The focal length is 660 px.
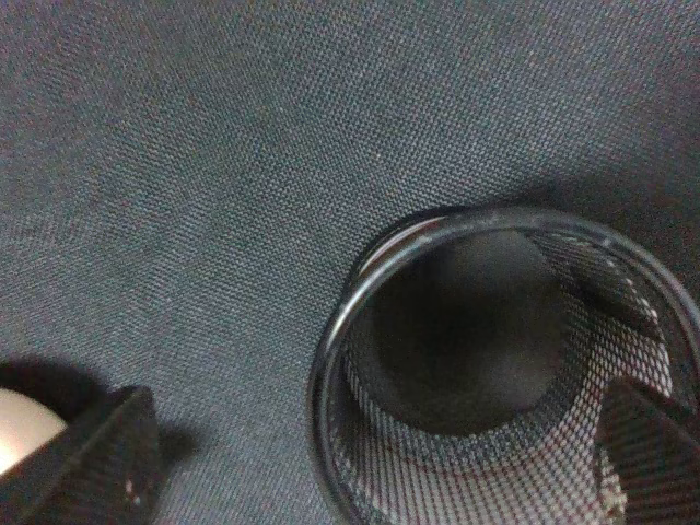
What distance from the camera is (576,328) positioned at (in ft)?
0.73

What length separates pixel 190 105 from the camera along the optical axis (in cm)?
22.4

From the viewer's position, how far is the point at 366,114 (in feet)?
0.73

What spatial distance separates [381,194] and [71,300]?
11.3 cm

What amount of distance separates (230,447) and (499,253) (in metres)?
0.12

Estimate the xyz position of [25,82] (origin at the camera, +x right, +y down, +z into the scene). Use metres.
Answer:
(-0.110, -0.061, 0.223)

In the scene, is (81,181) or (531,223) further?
(81,181)

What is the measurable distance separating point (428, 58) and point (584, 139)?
0.06 m

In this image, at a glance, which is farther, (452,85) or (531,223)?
(452,85)

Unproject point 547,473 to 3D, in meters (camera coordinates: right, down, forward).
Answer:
(0.056, 0.060, 0.196)

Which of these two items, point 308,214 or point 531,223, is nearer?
point 531,223

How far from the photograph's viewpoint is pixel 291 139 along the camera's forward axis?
0.737 ft

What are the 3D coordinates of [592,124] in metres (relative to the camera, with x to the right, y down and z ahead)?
(0.079, -0.048, 0.224)

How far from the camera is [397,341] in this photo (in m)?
0.23

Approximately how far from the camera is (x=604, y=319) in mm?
198

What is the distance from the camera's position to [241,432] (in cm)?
23.7

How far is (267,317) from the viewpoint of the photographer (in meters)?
0.23

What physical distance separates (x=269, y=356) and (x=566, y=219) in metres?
0.13

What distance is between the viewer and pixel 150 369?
0.766 ft

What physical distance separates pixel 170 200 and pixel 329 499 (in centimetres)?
12.4

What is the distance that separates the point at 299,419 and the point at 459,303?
0.07 meters
